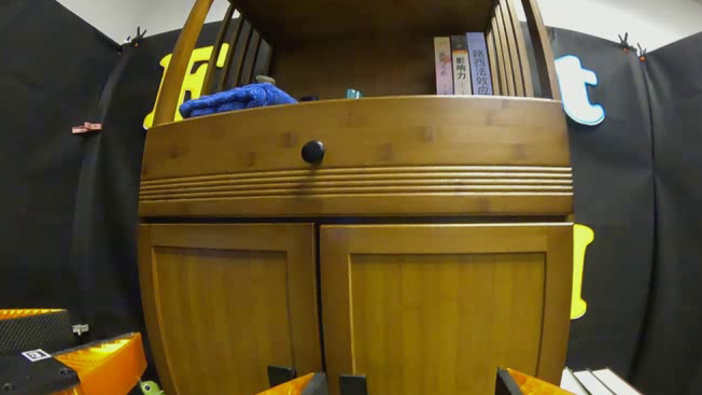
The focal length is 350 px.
point <659, 26> camera range: 35.2 in
range to point <503, 315>: 12.6 in
point <298, 360> camera range: 14.4 in
3D dist point <620, 254> to point <584, 355>: 14.6 in
nearer the camera, point <399, 184> or point <592, 81>: Point <399, 184>
point <620, 254> range from camera: 30.7 in
Euclidean distance point <659, 26> to point <592, 81>: 29.2 in
